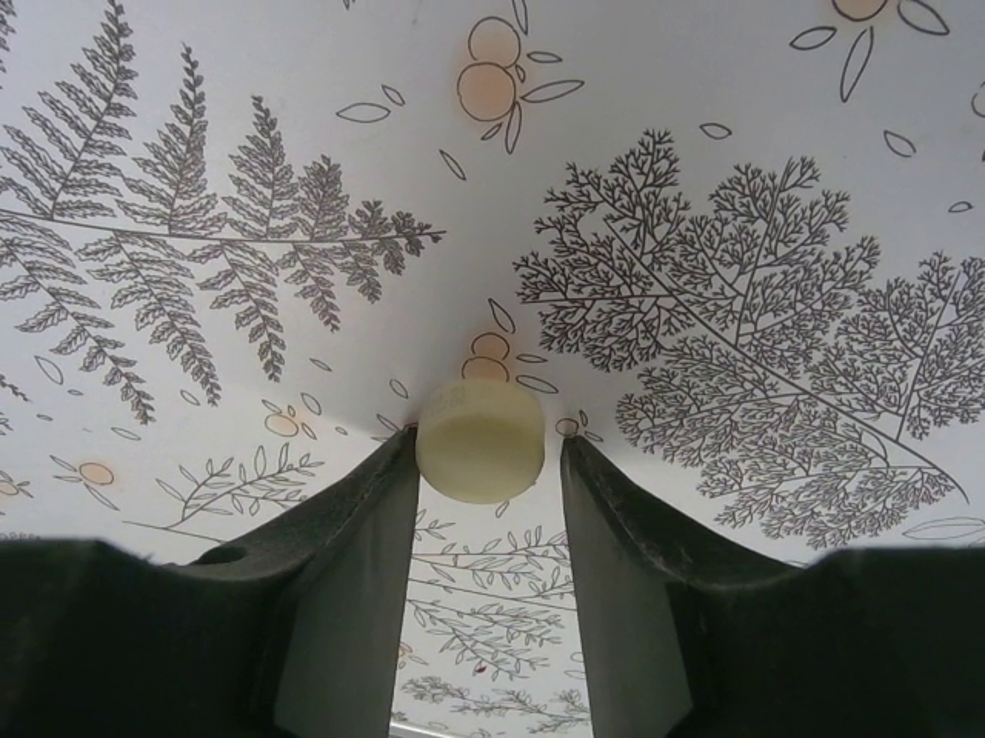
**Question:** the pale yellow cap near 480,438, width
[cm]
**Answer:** 3 cm

